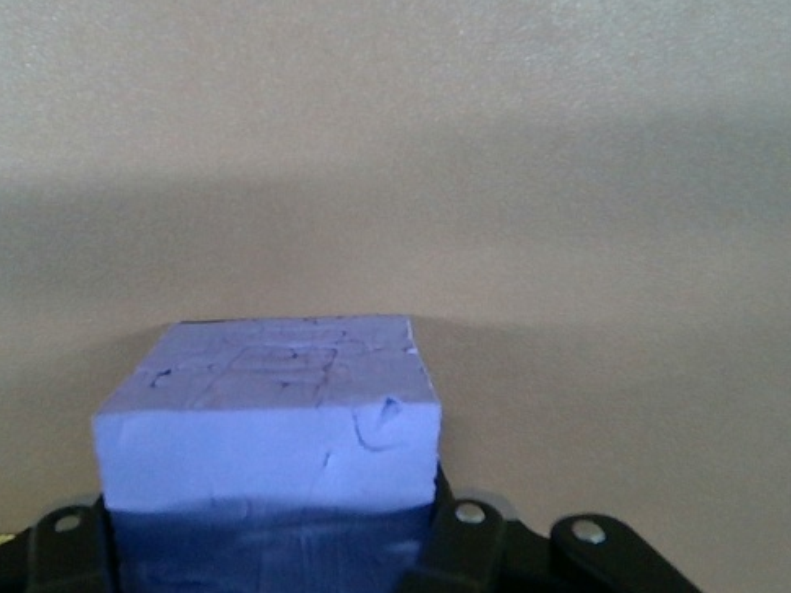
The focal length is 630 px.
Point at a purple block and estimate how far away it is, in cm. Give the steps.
Location: (268, 447)
Opposite edges: (100, 462), (436, 462)
Size in the image = 436 − 100 = 336 px
Physical size ≈ 5.9 cm
Depth = focal length × physical size ÷ size in the image = 630 × 5.9 ÷ 336 = 11.1 cm
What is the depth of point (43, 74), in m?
0.157
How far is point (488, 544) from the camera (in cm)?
10.4
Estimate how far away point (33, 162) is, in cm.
16.1
